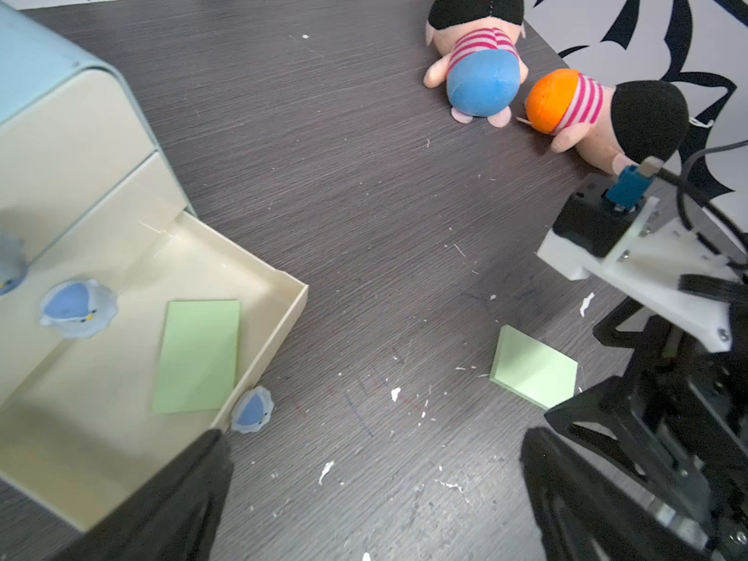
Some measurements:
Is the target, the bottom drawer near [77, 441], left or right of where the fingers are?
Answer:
Left.
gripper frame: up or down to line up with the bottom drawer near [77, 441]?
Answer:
Down.
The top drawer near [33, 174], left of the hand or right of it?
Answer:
Left.
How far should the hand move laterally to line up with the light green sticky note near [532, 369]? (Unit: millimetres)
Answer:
153 mm to the right.
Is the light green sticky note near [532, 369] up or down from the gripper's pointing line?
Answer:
Down.
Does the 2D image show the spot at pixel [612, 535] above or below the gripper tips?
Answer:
Below.
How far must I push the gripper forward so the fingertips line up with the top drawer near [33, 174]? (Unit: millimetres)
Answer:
69 mm.
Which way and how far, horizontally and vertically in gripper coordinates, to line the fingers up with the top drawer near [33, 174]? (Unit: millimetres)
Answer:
139 mm to the left, 63 mm up.
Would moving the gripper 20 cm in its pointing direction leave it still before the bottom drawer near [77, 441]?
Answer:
No.
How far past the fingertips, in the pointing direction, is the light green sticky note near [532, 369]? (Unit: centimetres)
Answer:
16 cm.
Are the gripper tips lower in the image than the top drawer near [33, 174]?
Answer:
Yes.
